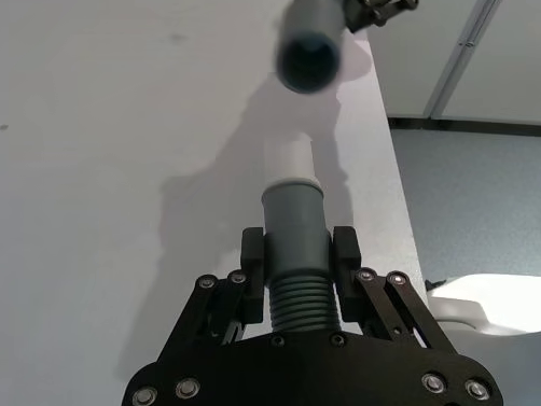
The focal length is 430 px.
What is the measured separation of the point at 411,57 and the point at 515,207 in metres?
0.581

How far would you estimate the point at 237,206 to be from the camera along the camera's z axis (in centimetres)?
29.7

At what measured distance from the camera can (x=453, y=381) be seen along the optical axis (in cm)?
10.9

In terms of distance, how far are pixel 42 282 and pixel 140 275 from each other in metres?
0.054

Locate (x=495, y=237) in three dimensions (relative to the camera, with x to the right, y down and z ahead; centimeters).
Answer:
(66.4, 10.2, 122.8)

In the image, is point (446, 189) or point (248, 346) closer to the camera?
point (248, 346)

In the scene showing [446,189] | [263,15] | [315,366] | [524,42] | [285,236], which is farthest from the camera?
[446,189]

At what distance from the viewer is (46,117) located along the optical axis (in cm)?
32.0

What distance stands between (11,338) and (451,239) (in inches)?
46.39

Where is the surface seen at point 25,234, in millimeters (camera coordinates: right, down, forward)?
(-151, 19, 264)

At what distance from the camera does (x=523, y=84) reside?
4.068 feet

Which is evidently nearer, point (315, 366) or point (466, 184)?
point (315, 366)

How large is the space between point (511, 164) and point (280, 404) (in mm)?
1533

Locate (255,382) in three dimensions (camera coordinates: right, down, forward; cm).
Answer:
(-0.4, 4.6, 11.0)

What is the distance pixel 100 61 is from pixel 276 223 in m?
0.274

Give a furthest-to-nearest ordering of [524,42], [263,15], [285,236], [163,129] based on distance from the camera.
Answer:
[524,42] > [263,15] > [163,129] > [285,236]

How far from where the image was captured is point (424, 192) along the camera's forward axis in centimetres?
128.5

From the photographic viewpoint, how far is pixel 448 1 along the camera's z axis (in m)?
1.003

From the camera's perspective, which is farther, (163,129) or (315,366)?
(163,129)

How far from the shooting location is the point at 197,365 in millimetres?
116

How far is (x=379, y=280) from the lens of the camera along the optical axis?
154 millimetres

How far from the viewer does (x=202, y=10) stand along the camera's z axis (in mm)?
418

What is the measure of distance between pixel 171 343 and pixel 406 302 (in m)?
0.079
